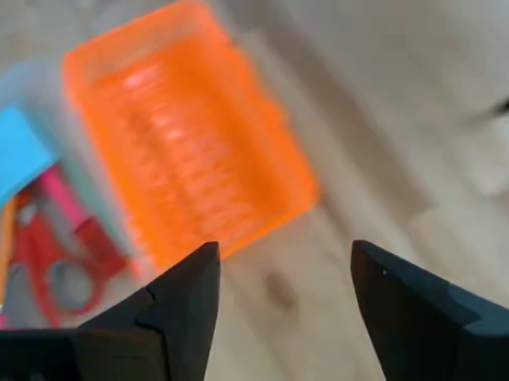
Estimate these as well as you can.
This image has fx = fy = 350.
1. How far is the light-blue square notepad in front of your fingers, counting only the gripper's forward direction?
188 mm
2. What direction, left or right, puts the gripper in line with the light-blue square notepad?
left
